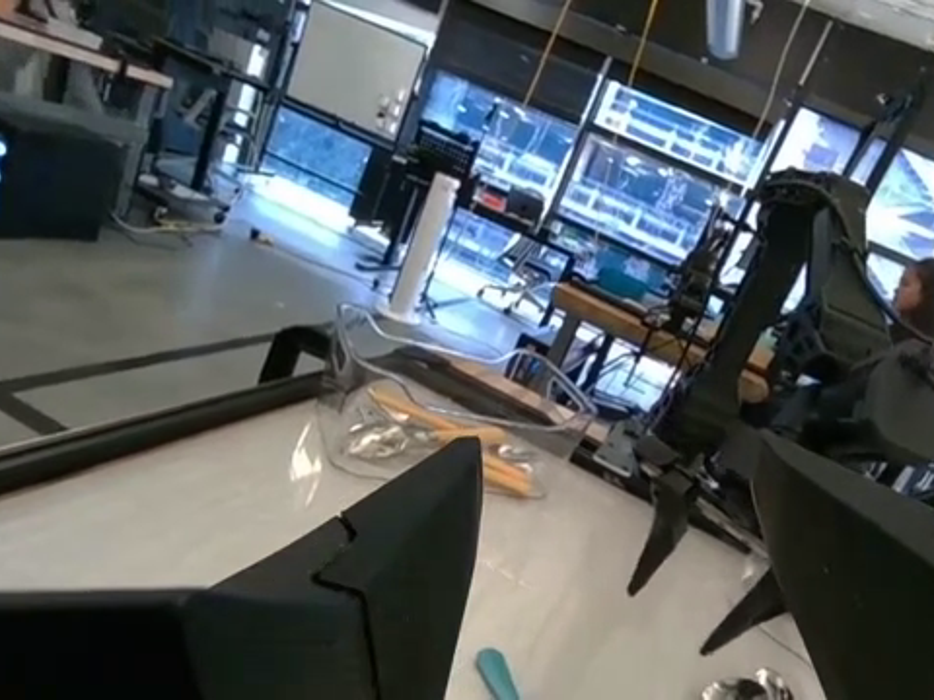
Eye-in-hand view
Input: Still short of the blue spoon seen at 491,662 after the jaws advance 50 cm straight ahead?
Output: Nope.
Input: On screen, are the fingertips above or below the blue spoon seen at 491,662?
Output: Above.
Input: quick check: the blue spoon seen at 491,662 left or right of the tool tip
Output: Left.
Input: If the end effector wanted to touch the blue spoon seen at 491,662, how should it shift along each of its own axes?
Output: 5.7 cm left; 27.2 cm down; 22.0 cm forward.
